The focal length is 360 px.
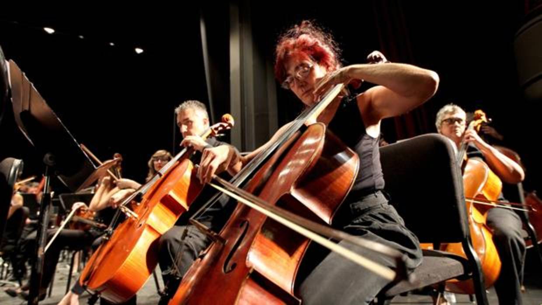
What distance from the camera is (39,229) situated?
1525 mm

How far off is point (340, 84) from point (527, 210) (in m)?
1.16

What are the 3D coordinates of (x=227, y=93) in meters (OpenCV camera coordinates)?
(-0.49, -0.68, 4.09)

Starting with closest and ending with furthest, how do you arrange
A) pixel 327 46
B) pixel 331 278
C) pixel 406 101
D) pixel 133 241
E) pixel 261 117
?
pixel 331 278 → pixel 406 101 → pixel 327 46 → pixel 133 241 → pixel 261 117

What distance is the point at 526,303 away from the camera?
6.86 ft

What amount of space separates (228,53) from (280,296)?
12.2 ft

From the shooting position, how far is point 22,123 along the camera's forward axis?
4.60 feet

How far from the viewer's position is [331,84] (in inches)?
41.7

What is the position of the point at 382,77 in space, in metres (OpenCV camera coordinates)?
(0.31, -0.21, 1.00)

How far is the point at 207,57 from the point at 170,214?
8.98 feet

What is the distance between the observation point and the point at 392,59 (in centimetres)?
308

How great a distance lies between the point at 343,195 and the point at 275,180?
0.62ft

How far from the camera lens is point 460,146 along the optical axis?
7.78 ft

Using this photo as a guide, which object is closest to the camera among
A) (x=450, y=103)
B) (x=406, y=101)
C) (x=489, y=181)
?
(x=406, y=101)

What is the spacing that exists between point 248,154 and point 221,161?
602 millimetres

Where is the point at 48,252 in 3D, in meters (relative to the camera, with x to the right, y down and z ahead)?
(-1.76, 0.79, 2.82)

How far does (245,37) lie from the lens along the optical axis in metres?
3.62

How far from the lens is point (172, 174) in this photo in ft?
6.11

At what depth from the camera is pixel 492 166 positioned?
223cm

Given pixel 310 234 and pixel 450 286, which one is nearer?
pixel 310 234

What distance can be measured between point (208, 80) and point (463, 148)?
9.08 feet

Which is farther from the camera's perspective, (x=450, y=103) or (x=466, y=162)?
(x=450, y=103)
